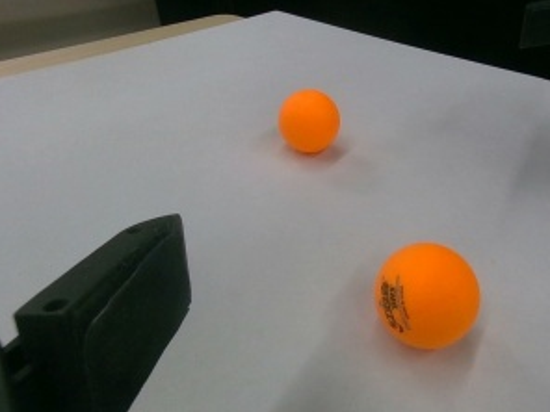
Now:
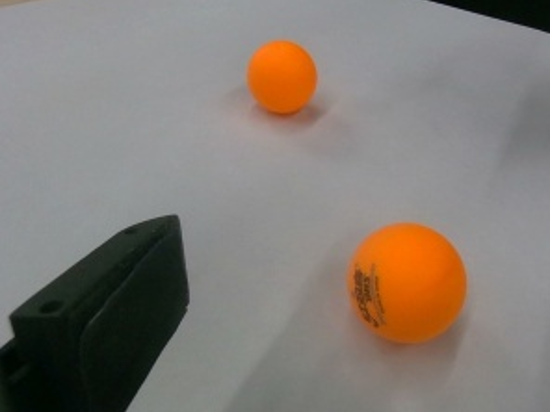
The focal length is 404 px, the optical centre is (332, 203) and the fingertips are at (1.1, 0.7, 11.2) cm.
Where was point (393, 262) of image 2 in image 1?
[415, 273]
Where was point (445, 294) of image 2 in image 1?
[462, 302]
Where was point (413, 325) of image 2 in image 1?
[434, 329]
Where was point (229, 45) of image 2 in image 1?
[259, 94]
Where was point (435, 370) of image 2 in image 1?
[455, 375]
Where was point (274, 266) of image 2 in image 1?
[305, 283]
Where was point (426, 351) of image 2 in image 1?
[446, 359]
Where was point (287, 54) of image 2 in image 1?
[314, 101]
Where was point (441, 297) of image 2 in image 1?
[458, 306]
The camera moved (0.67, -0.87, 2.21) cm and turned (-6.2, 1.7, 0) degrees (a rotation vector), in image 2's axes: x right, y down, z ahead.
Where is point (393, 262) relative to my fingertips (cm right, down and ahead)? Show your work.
In image 1: (415, 273)
Lens distortion: small
Corrected for the turn = (415, 273) rotated by (6.2, -1.7, 0) degrees = (402, 228)
Disparity in y = 228 - 262 = -34 px
Pixels from centre = 228 - 203 = 25 px
Depth = (focal length · move down - pixels from centre · move ahead) / disparity = (404 · (-0.87) - 25 · 2.21) / (-34) = (-351.48 - 55.25) / (-34) = -406.73 / (-34) = 12.0 cm
Right of the camera = (x - centre x) · depth / focal length = (393 - 332) · 12.0 / 404 = 1.8 cm
Down from the camera = (y - centre y) · depth / focal length = (262 - 203) · 12.0 / 404 = 1.8 cm
From the fingertips = (right, down, depth) - fingertips = (1.8, 1.8, 12.0) - (1.1, 0.7, 11.2) = (0.7, 1.1, 0.8) cm
Between the fingers? maybe
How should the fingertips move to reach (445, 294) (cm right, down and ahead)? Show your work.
In image 1: (462, 302)
Lens distortion: small
Corrected for the turn = (462, 302) rotated by (6.2, -1.7, 0) degrees = (446, 256)
Disparity in y = 256 - 294 = -38 px
Pixels from centre = 256 - 203 = 53 px
Depth = (focal length · move down - pixels from centre · move ahead) / disparity = (404 · (-0.87) - 53 · 2.21) / (-38) = (-351.48 - 117.13) / (-38) = -468.61 / (-38) = 12.3 cm
Right of the camera = (x - centre x) · depth / focal length = (445 - 332) · 12.3 / 404 = 3.4 cm
Down from the camera = (y - centre y) · depth / focal length = (294 - 203) · 12.3 / 404 = 2.8 cm
From the fingertips = (right, down, depth) - fingertips = (3.4, 2.8, 12.3) - (1.1, 0.7, 11.2) = (2.3, 2.1, 1.1) cm
Between the fingers? no
